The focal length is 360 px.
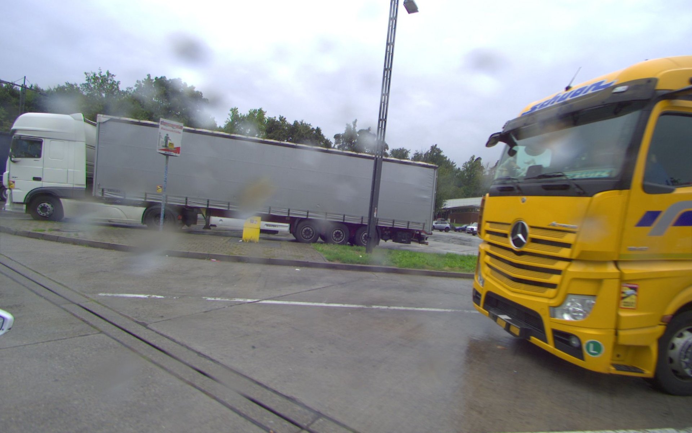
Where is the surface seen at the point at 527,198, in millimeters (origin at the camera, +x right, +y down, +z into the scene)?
(2294, -337, 4525)

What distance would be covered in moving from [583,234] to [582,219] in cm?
16

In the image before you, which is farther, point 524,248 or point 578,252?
point 524,248

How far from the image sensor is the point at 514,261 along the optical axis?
15.5 feet

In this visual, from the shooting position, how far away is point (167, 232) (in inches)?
527

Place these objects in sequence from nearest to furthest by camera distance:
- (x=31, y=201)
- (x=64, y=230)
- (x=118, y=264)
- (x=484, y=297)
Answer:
1. (x=484, y=297)
2. (x=118, y=264)
3. (x=64, y=230)
4. (x=31, y=201)

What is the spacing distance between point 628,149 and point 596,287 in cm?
168

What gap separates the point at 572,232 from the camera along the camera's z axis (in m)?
3.91

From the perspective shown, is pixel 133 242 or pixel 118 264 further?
pixel 133 242

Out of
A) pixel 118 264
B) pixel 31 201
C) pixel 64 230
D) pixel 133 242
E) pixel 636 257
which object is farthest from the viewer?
pixel 31 201

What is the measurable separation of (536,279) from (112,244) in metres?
9.50

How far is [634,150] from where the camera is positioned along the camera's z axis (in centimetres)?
353

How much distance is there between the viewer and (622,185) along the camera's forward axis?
355 centimetres

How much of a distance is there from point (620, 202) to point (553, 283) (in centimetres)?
106

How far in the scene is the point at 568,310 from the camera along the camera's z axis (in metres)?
3.93

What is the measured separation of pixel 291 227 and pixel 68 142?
8.68 meters

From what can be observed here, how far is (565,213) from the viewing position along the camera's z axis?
3.98 meters

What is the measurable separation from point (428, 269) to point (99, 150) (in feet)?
40.6

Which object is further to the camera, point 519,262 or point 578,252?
point 519,262

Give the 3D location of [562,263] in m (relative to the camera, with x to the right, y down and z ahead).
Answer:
(2.41, 0.40, 3.99)

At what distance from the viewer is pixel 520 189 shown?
15.5 feet

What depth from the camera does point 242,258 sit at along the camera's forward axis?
29.8 ft

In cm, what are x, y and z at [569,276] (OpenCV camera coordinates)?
(241, 53, 386)
